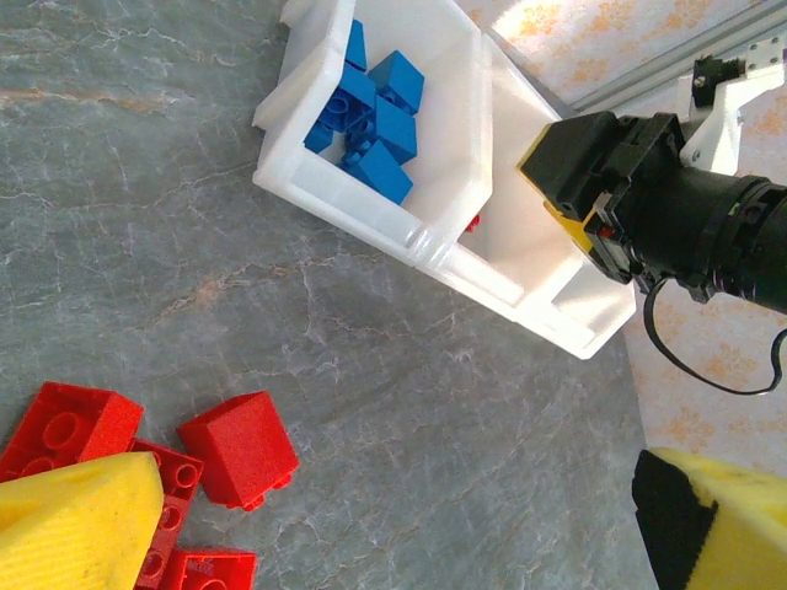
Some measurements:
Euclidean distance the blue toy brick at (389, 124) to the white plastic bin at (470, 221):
86 mm.
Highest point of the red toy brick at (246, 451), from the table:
32 mm.
